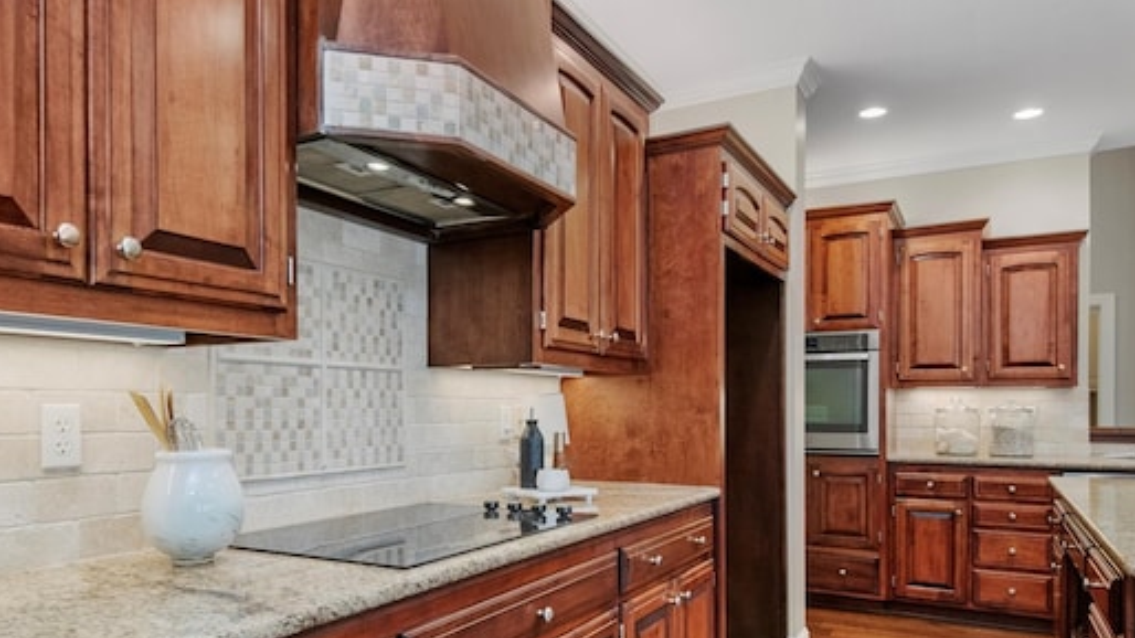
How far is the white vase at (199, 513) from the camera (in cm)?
138.1
